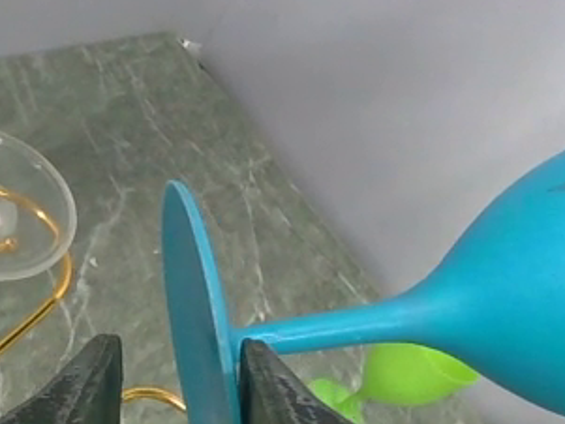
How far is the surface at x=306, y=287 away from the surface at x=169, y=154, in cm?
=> I get 21.9 cm.
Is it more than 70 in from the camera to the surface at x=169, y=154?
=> No
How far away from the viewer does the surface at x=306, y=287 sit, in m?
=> Close to 0.852 m.
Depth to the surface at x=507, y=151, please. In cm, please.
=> Maybe 83.8 cm.
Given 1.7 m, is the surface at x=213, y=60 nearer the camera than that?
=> Yes
